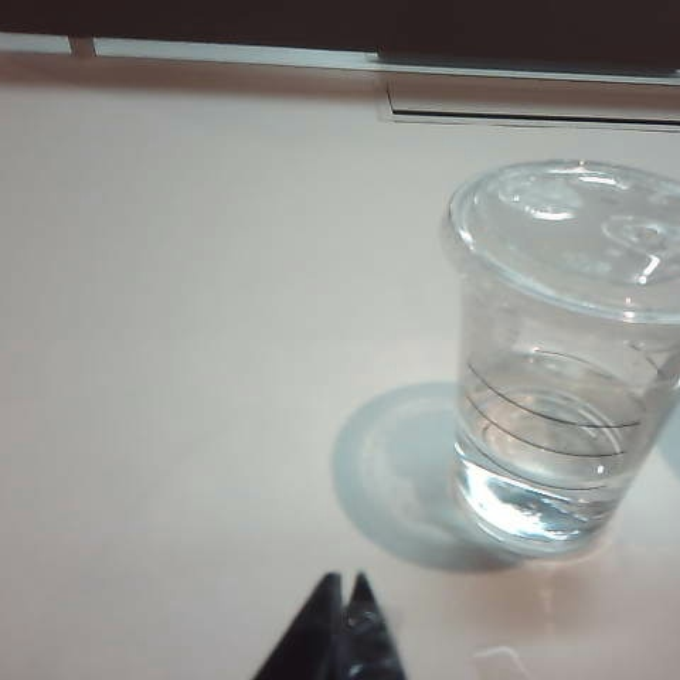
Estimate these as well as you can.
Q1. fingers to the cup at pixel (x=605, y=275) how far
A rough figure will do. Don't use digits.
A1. Twelve centimetres.

